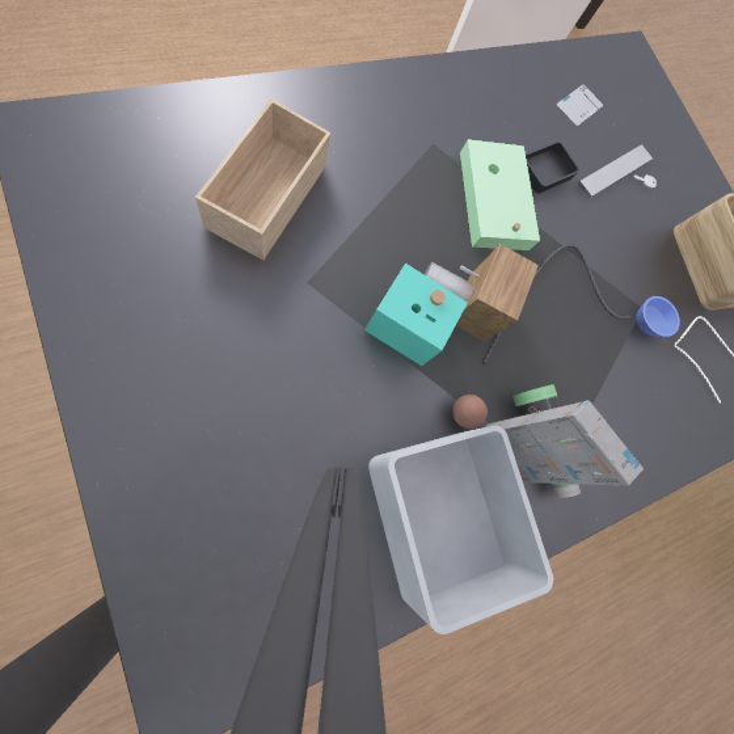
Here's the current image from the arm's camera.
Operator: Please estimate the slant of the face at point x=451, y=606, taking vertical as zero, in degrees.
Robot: 0
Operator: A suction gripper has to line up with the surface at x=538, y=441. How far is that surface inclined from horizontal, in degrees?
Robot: 90
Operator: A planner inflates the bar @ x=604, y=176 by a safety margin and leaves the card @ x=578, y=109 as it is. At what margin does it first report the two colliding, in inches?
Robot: 3
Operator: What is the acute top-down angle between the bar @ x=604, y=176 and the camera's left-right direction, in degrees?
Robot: 35
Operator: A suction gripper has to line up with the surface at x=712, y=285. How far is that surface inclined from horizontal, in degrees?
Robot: 90
